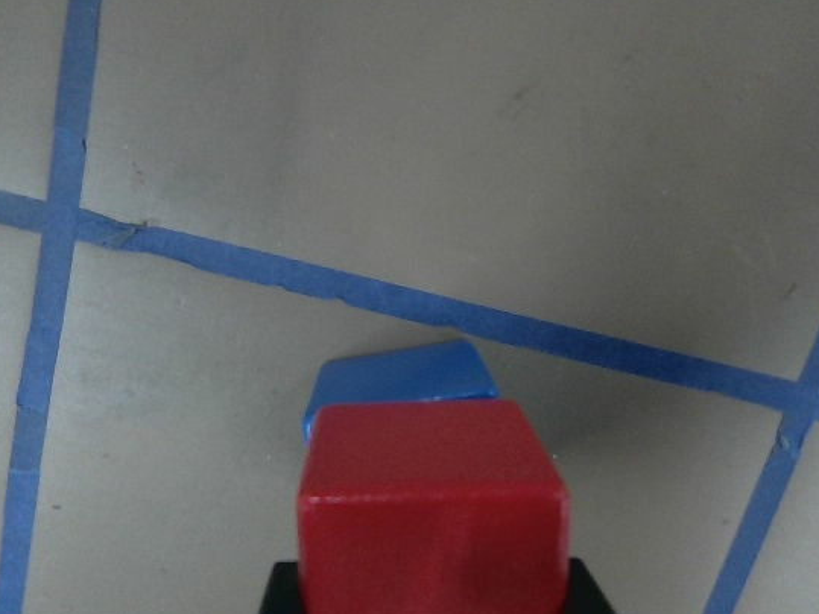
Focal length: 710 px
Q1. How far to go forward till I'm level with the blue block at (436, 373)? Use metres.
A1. 0.04

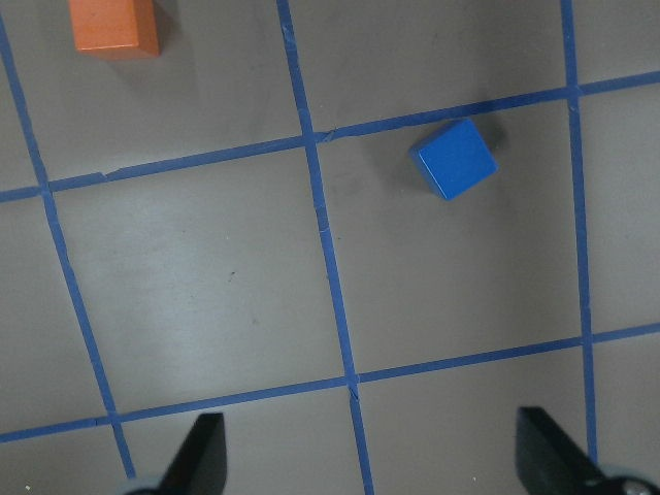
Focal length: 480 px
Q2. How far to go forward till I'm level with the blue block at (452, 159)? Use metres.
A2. 0.24

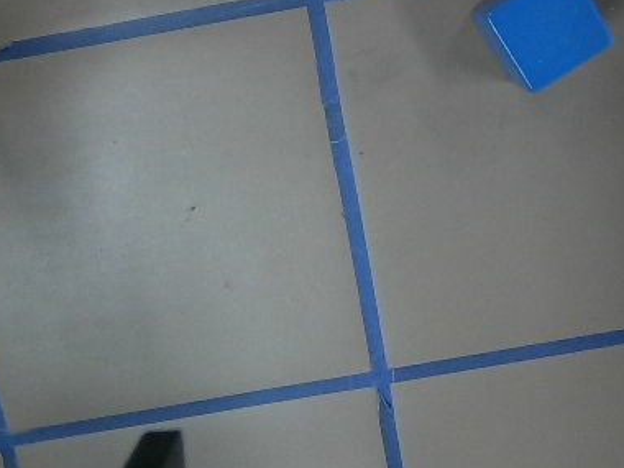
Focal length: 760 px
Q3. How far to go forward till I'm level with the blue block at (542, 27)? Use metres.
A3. 0.24

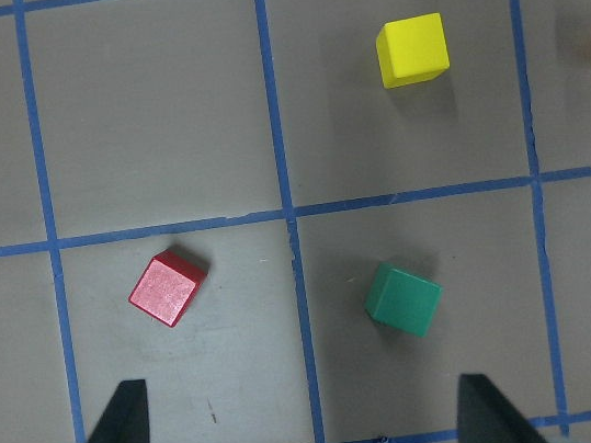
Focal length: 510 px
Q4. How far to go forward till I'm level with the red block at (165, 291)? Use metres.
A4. 0.29

